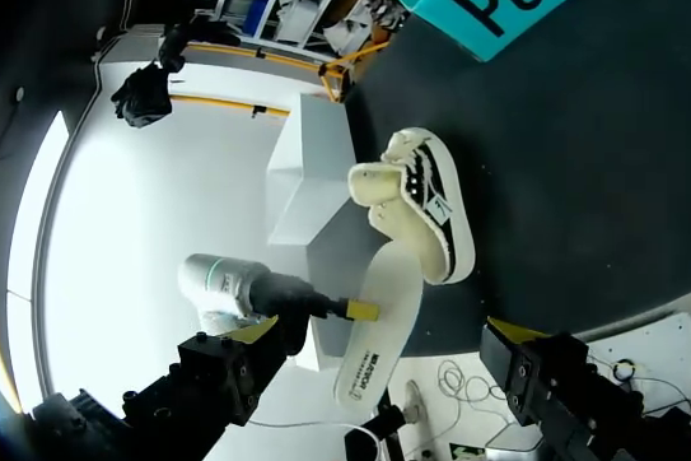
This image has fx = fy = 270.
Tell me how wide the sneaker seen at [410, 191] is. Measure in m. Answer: 0.126
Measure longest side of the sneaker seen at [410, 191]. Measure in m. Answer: 0.209
